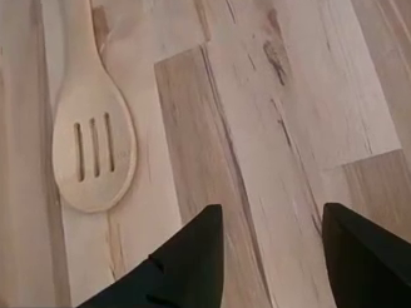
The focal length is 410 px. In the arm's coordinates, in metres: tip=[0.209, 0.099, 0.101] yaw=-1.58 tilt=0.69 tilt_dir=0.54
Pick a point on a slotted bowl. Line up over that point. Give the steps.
Slotted bowl: at (93, 155)
Going straight down, the gripper lands at: (348, 229)
Offset right in the image ≈ -0.166 m
Offset up in the image ≈ 0.049 m
Image right, in the arm's axes = (cos(yaw), sin(yaw)) = (cos(-1.58), sin(-1.58)) = (-0.009, -1.000)
Image up, in the arm's axes = (-sin(yaw), cos(yaw)) = (1.000, -0.009)
Move = offset right × image right + offset up × image up = -0.166 × (-0.009, -1.000) + 0.049 × (1.000, -0.009) = (0.050, 0.166) m
New position = tip + move = (0.209, 0.099) + (0.050, 0.166) = (0.259, 0.265) m
Length of the move = √(0.050² + 0.166²) = 0.173 m
Lined up before the move (within 0.02 m)? 0.173 ≥ 0.02, so no
